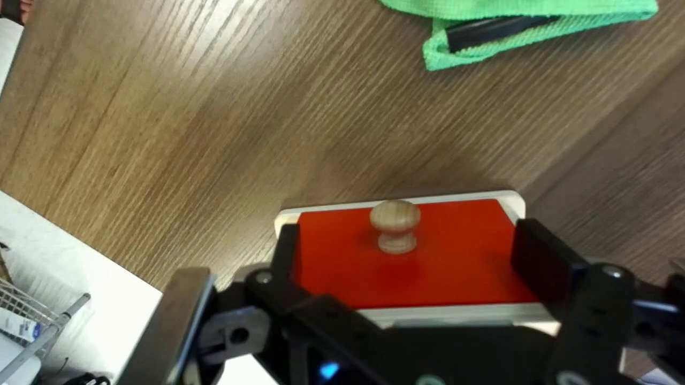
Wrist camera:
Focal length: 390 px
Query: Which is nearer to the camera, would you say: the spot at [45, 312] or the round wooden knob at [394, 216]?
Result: The round wooden knob at [394, 216].
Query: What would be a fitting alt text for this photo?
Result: A robot gripper is positioned around a red panel with a knob on a brown tabletop.
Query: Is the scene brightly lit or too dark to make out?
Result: Brightly lit
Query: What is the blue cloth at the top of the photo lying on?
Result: A wood-grain surface, but the cloth is green.
